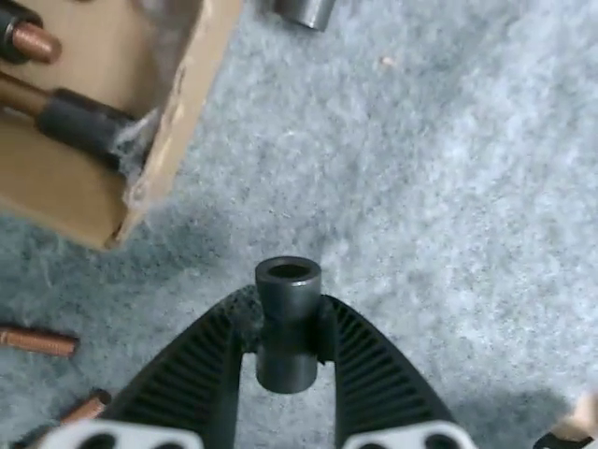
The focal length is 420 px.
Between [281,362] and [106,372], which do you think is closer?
[281,362]

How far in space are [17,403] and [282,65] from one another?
0.230 m

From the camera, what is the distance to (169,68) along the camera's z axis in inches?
5.99

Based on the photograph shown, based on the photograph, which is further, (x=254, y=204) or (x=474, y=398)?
(x=474, y=398)

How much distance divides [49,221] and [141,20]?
0.077 m

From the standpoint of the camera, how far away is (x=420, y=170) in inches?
6.49

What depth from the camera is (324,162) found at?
16.6cm

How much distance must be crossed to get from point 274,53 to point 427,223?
0.089 m

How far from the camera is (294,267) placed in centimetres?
12.2

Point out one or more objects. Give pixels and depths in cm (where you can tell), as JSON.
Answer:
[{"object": "loose sleeve", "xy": [304, 12]}, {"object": "dark sleeve", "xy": [288, 310], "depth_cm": 11.1}]

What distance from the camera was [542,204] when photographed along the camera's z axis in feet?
0.551

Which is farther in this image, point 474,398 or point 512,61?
point 474,398

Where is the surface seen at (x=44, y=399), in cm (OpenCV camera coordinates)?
(-14.4, 9.5, 22.8)

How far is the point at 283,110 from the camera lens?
16.2 centimetres

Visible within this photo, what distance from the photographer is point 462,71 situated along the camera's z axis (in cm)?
15.1

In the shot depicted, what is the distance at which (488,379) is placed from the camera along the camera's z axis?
19.9 cm

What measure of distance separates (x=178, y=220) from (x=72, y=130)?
0.174ft

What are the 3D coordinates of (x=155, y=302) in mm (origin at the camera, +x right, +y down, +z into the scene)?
(-72, 36, 198)
